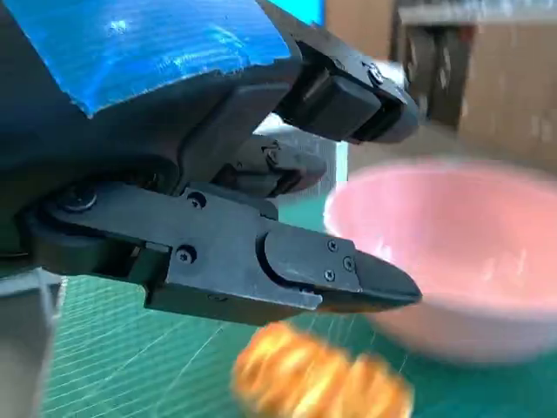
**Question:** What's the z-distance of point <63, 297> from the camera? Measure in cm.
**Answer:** The depth is 35.2 centimeters.

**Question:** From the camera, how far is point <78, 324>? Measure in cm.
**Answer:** Close to 31.6 centimeters.

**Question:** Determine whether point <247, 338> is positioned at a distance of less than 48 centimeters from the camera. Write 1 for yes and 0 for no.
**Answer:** 1

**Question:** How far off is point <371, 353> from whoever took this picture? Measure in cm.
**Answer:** Its depth is about 25.9 centimeters.

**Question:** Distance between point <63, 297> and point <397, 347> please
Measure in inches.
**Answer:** The distance is about 12.9 inches.

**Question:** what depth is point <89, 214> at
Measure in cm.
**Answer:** Looks like 6.1 centimeters.

